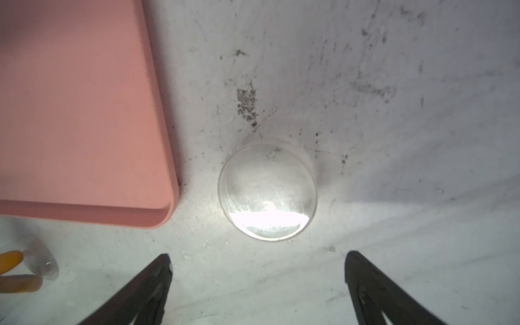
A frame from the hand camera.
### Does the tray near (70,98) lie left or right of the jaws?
left

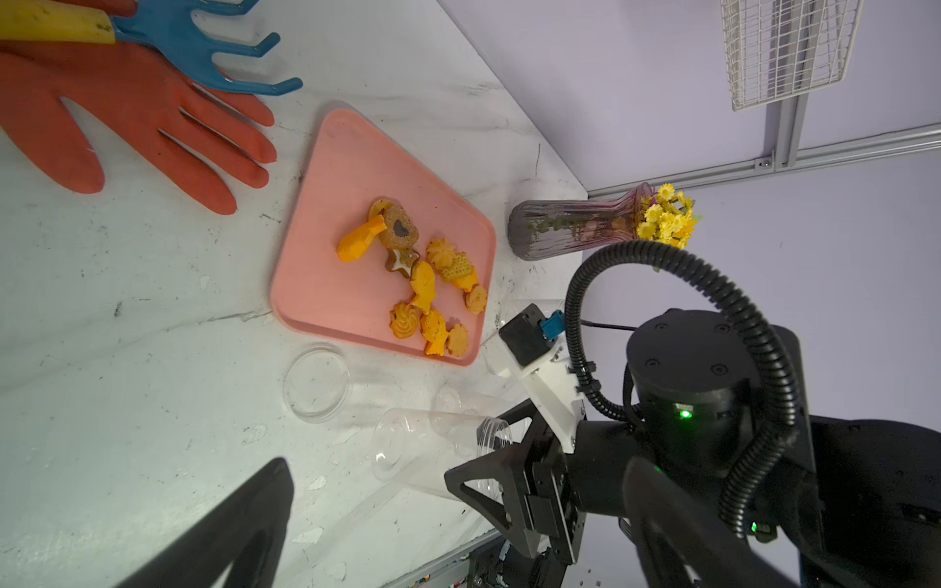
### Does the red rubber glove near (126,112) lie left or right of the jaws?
left

